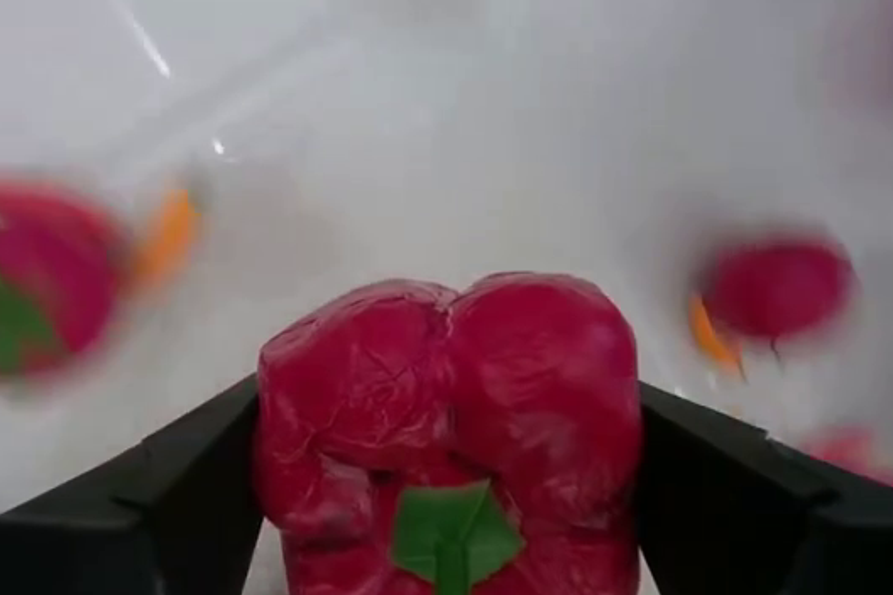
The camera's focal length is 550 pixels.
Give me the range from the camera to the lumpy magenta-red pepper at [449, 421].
0.076 meters

